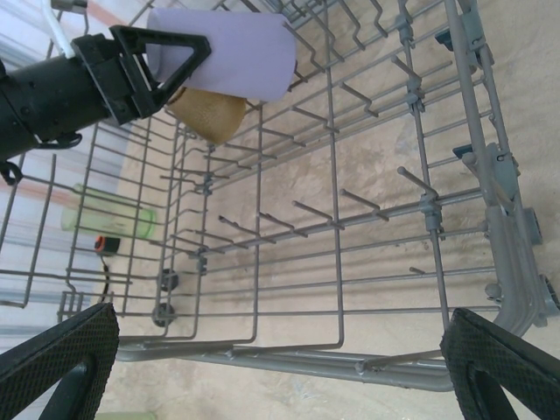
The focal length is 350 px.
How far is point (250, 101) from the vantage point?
533 millimetres

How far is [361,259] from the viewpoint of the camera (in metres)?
0.340

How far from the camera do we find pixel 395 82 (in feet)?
1.195

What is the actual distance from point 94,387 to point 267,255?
34.2 centimetres

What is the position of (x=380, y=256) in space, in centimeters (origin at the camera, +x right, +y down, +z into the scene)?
(9.7, 4.7, 32.7)

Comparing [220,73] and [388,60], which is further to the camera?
[388,60]

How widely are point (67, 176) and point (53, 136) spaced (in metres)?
0.633

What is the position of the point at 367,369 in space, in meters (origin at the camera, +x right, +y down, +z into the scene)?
(0.039, 0.070, 0.149)

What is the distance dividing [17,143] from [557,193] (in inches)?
15.67

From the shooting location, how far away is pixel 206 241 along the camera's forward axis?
52.3 cm

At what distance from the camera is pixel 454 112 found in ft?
1.024

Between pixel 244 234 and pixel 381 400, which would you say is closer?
pixel 381 400

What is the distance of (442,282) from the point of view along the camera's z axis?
9.85 inches

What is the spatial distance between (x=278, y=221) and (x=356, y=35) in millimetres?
245

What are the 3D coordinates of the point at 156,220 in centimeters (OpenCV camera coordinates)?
(-23.1, 2.5, 65.4)

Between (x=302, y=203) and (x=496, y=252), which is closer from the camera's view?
(x=496, y=252)

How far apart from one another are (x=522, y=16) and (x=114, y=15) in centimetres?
60.3

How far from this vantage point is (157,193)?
2.240 ft

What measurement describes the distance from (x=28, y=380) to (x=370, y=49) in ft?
1.400

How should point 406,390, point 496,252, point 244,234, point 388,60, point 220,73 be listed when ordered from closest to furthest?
point 496,252
point 406,390
point 220,73
point 388,60
point 244,234

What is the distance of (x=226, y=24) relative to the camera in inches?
12.23

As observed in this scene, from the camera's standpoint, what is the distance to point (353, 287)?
0.338 metres

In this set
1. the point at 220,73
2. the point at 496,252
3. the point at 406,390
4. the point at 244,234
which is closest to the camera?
the point at 496,252
